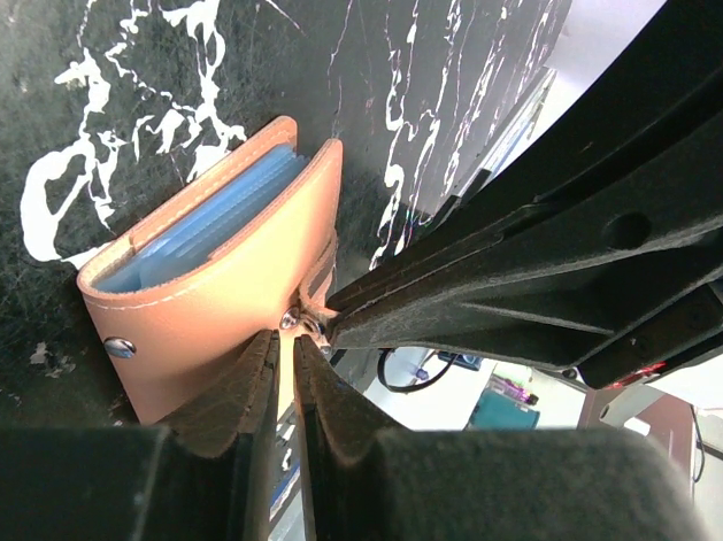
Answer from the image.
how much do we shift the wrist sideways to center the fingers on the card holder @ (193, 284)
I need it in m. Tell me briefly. From here, 0.017 m left.
